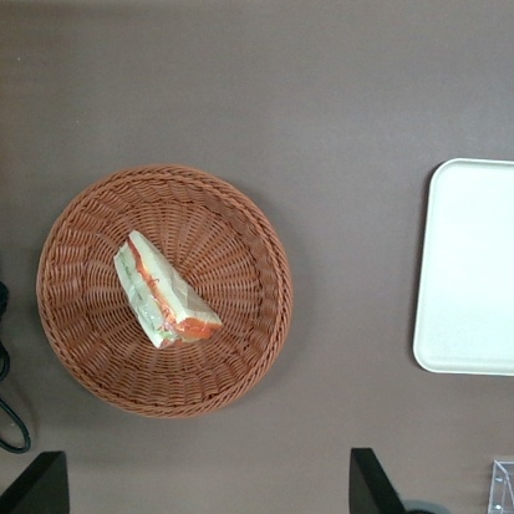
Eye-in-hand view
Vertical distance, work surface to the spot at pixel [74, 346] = 4.3 centimetres
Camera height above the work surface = 59.9 centimetres
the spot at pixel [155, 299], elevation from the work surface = 10.5 centimetres
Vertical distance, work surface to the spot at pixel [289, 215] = 0.0 centimetres
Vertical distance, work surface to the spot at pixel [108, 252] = 1.5 centimetres
